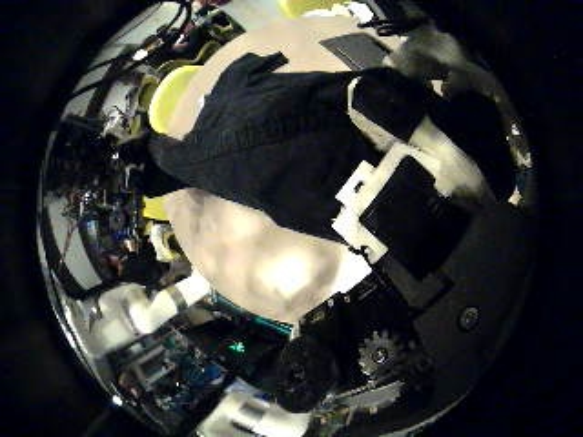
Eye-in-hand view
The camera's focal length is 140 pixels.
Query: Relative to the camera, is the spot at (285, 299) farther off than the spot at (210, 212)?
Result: nope
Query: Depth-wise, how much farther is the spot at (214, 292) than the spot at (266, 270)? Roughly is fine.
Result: 19 cm
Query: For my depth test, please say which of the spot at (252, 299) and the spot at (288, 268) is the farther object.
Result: the spot at (252, 299)
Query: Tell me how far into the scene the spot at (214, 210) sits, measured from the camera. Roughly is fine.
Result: 31 cm
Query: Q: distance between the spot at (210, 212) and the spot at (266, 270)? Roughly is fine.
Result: 20 cm
